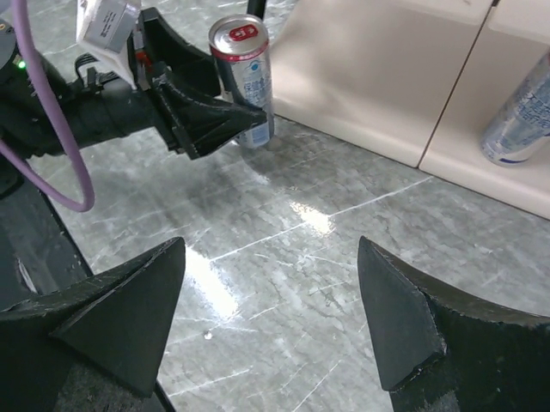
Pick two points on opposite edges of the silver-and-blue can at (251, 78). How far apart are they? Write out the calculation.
True span ≈ 4.6 cm
Endpoints: (222, 86), (270, 74)
Span in the image = sqrt((270 - 222)^2 + (86 - 74)^2) = 49 px
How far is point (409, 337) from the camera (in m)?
0.086
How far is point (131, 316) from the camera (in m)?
0.098
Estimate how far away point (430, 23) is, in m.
0.411
